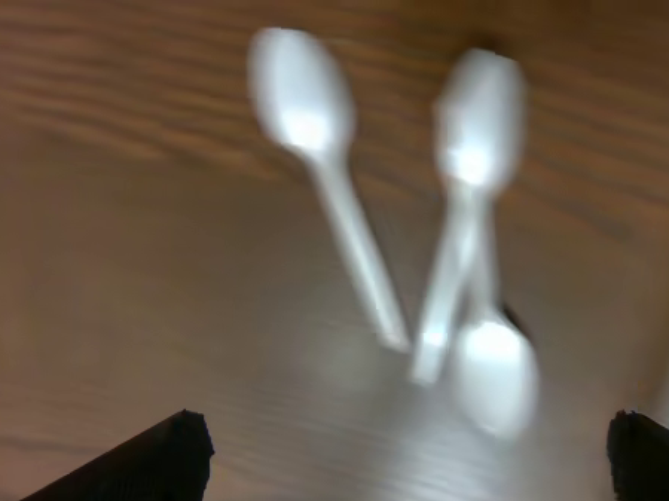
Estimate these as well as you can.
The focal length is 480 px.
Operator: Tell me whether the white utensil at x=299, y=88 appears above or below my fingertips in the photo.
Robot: above
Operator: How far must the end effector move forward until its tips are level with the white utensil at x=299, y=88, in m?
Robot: approx. 0.175 m
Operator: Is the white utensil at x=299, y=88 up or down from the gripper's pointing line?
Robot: up
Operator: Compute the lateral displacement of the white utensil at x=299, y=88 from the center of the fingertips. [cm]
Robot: 4.9 cm left
